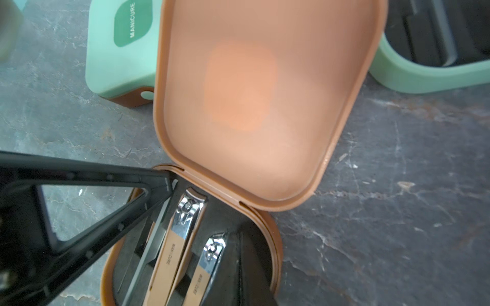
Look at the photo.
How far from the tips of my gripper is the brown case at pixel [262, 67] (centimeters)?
~9.1 cm
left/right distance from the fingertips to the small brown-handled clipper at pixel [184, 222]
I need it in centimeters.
left: 3.7 cm
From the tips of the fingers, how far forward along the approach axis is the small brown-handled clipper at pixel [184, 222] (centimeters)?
~1.7 cm
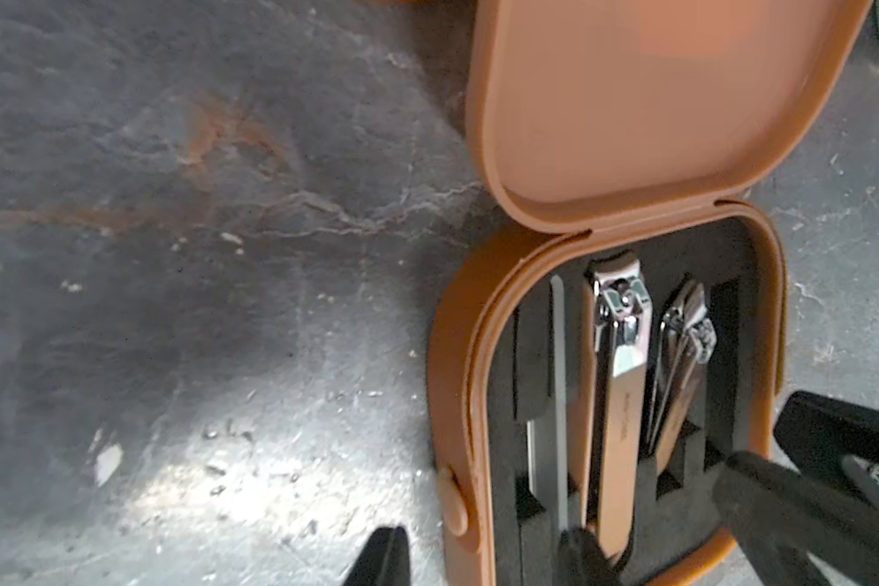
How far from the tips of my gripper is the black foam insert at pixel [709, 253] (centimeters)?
~10.2 cm
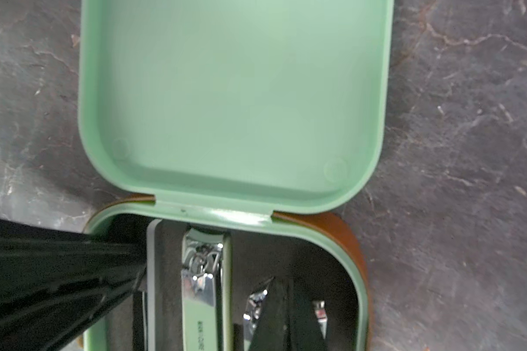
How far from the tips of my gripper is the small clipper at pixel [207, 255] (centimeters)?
~3.4 cm
